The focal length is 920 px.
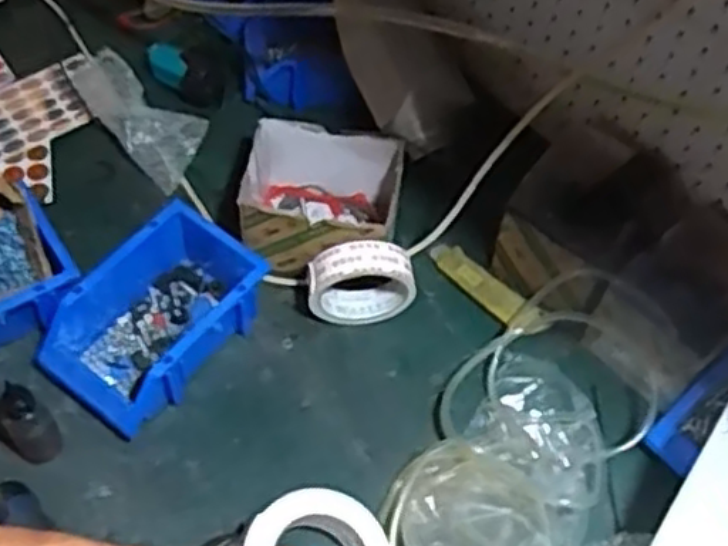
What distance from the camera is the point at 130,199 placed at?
0.926 metres

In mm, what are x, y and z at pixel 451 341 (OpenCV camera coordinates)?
(81, 64, 849)

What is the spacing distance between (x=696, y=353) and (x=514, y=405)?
16.0cm

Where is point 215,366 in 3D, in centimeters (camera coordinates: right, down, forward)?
(-13.5, 8.5, 83.4)

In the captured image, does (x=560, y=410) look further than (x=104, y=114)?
No

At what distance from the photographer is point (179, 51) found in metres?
0.968

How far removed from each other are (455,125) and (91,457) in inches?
18.11

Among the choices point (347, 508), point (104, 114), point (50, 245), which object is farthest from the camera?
point (104, 114)

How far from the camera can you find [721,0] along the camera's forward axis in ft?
2.351

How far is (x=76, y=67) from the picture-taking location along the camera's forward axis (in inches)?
38.39

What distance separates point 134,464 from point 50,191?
1.026ft

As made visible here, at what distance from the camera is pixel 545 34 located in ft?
2.988

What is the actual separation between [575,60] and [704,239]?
8.27 inches

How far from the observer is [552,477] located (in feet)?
2.450

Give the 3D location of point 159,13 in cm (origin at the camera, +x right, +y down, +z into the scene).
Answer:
(-23.0, -29.3, 104.1)

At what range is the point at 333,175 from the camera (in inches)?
35.51

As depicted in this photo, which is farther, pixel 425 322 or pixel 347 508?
pixel 425 322

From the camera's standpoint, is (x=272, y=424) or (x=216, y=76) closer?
(x=272, y=424)

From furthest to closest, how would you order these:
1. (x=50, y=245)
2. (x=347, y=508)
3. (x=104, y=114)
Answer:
1. (x=104, y=114)
2. (x=50, y=245)
3. (x=347, y=508)

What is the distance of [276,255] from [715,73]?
40.9 cm

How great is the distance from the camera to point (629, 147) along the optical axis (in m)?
0.868

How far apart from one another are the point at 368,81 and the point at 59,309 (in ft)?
1.323

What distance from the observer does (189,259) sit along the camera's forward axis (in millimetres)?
859
